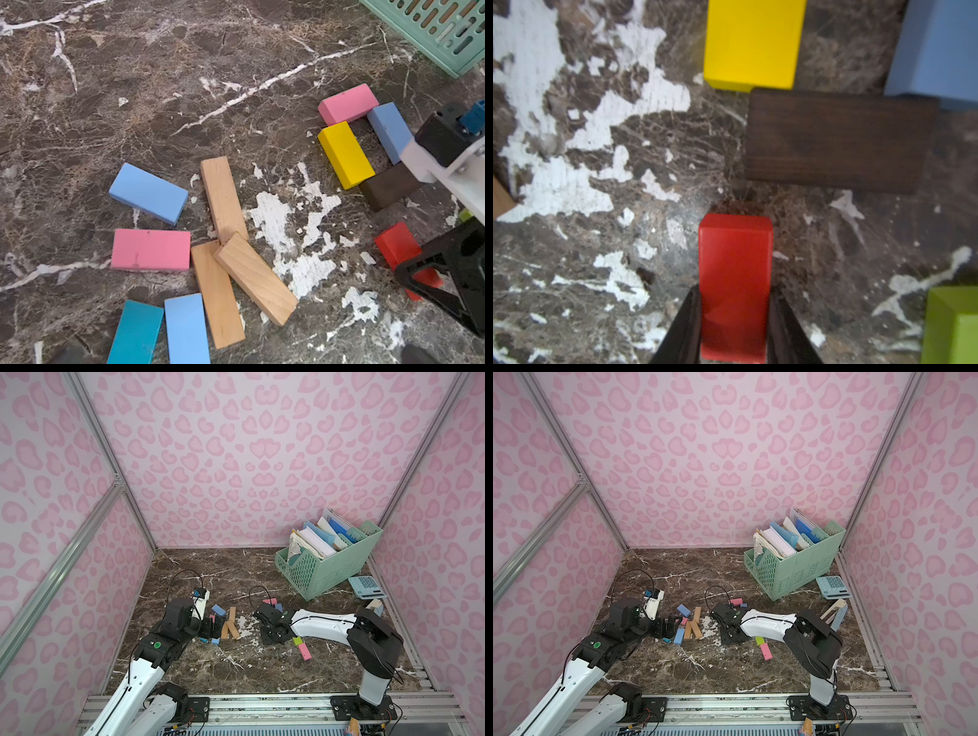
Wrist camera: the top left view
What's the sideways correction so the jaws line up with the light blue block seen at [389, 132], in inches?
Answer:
6.1 inches right or so.
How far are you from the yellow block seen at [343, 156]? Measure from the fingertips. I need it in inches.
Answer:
Estimated at 10.3 inches.
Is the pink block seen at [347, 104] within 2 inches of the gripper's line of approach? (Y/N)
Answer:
N
